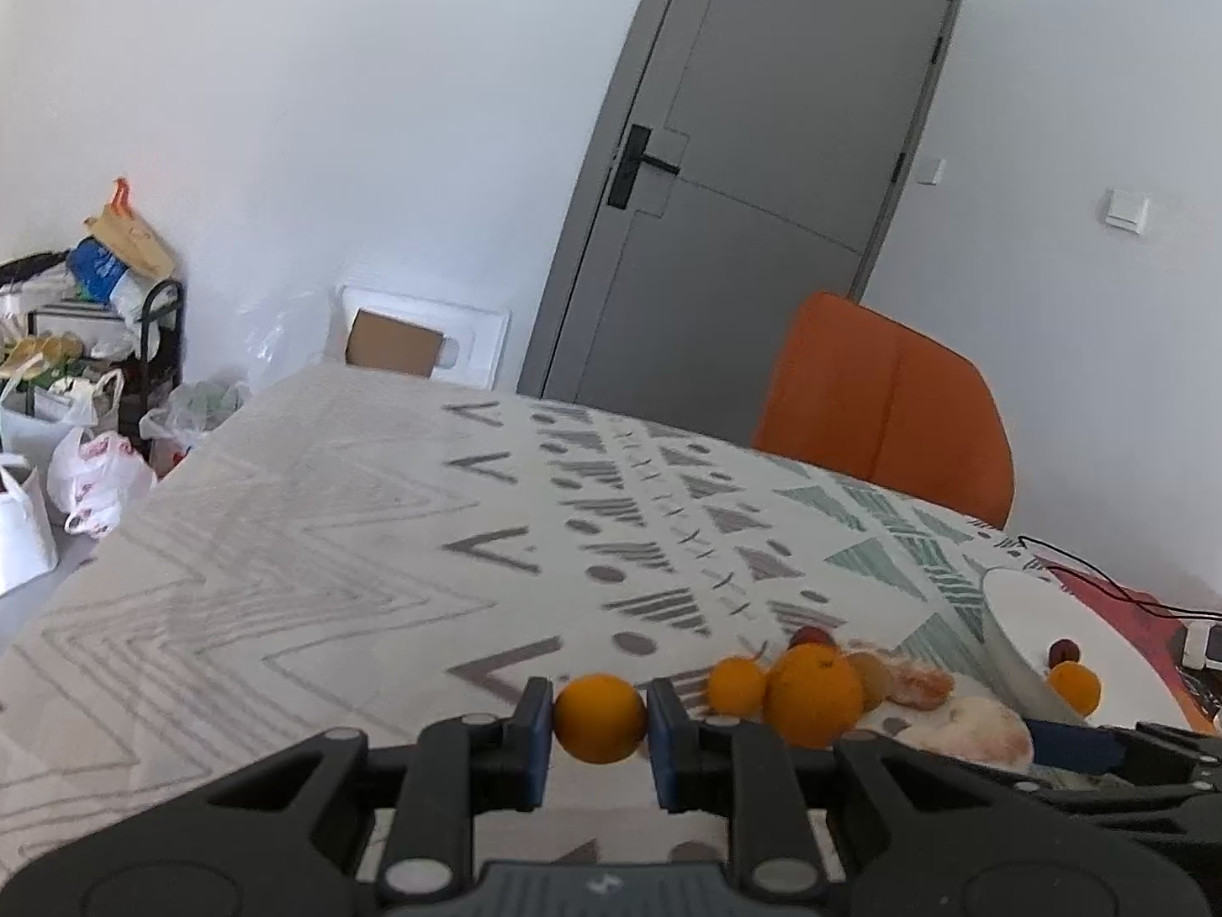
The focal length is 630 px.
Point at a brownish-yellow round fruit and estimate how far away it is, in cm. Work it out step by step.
Position in the image: (598, 710)
Endpoints: (600, 675), (600, 764)
Span in pixels = 764 - 675 = 89 px
Physical span: about 2.0 cm
Distance from the camera = focal length * physical span / span in pixels = 630 * 2.0 / 89 = 14.2 cm
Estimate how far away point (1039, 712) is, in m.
0.27
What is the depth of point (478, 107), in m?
1.23
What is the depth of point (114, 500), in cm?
100.9
